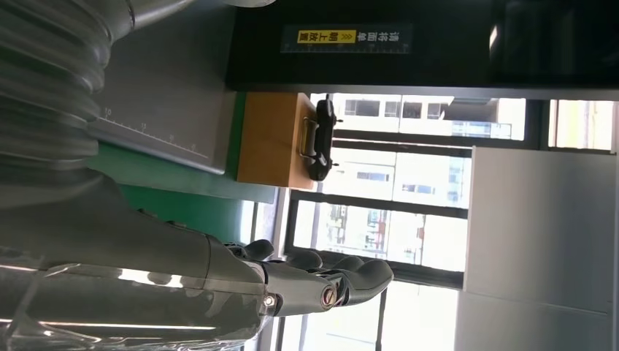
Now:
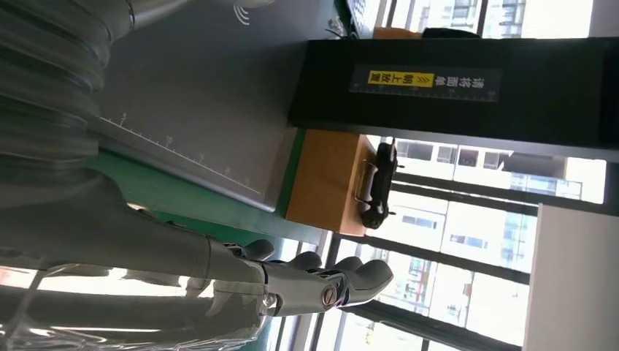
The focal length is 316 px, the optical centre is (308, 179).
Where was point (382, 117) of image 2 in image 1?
[313, 75]
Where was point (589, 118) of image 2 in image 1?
[481, 62]
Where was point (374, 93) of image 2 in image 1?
[303, 53]
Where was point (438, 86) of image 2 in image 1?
[360, 42]
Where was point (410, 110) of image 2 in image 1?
[337, 66]
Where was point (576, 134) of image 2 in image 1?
[472, 77]
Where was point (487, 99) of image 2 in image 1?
[401, 51]
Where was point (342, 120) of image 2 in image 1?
[277, 80]
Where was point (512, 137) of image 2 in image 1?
[424, 84]
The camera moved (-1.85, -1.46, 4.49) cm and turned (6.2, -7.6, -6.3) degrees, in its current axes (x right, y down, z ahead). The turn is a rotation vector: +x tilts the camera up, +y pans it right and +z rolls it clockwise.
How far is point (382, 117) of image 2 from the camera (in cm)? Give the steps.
Same point in image 1: (313, 75)
Lens distortion: small
Corrected for the turn = (313, 75) rotated by (-6.2, 7.6, 6.3) degrees = (364, 114)
Disparity in x = 364 - 382 = -18 px
Pixels from centre = 364 - 308 = 56 px
Depth = (focal length * move right - pixels from centre * move ahead) / disparity = (316 * (-1.85) - 56 * 4.49) / (-18) = (-584.6 - 251.44) / (-18) = -836.04 / (-18) = 46.4 cm
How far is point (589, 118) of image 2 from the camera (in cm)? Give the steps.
Same point in image 1: (481, 62)
Lens distortion: small
Corrected for the turn = (481, 62) rotated by (-6.2, 7.6, 6.3) degrees = (544, 114)
Disparity in x = 544 - 589 = -45 px
Pixels from centre = 544 - 308 = 236 px
Depth = (focal length * move right - pixels from centre * move ahead) / disparity = (316 * (-1.85) - 236 * 4.49) / (-45) = (-584.6 - 1059.64) / (-45) = -1644.24 / (-45) = 36.5 cm
